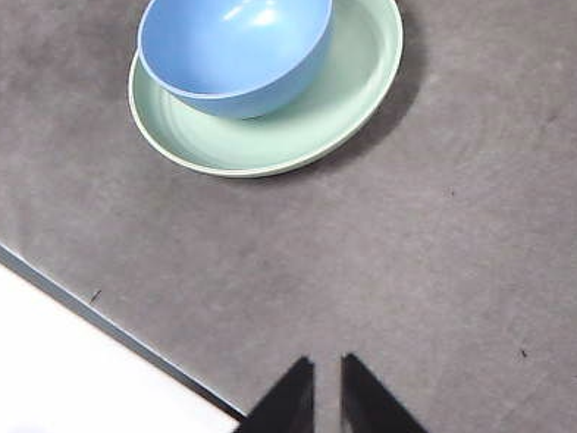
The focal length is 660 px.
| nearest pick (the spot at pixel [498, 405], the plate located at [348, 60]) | The spot at pixel [498, 405]. |
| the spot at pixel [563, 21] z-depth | 0.44 m. |
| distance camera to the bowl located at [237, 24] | 0.50 m. |
